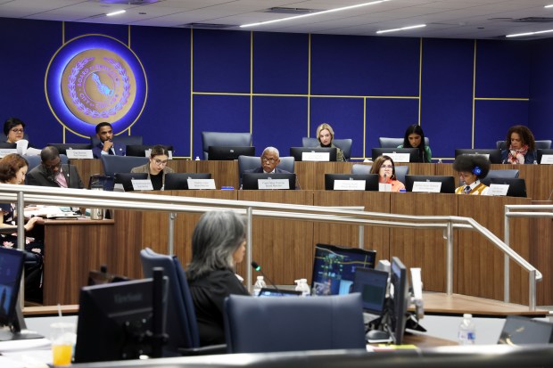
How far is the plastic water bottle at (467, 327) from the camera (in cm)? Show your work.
Edges: (466, 313), (466, 344)
Real span ≈ 13.2 cm
Apparent span = 344 - 313 = 31 px
Focal length ≈ 1290 px
Depth = focal length * real span / apparent span = 1290 * 13.2 / 31 = 549.3 cm
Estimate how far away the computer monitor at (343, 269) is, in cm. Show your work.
Edges: (313, 266), (374, 266)
Real span ≈ 29.1 cm
Apparent span = 374 - 313 = 61 px
Depth = focal length * real span / apparent span = 1290 * 29.1 / 61 = 615.4 cm
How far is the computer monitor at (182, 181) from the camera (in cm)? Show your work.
Edges: (165, 178), (211, 178)
Real span ≈ 38.2 cm
Apparent span = 211 - 165 = 46 px
Depth = focal length * real span / apparent span = 1290 * 38.2 / 46 = 1071.3 cm
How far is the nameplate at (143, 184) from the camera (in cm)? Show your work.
Edges: (131, 184), (152, 185)
Real span ≈ 16.6 cm
Apparent span = sqrt((152 - 131)^2 + (185 - 184)^2) = 21 px
Depth = focal length * real span / apparent span = 1290 * 16.6 / 21 = 1019.7 cm
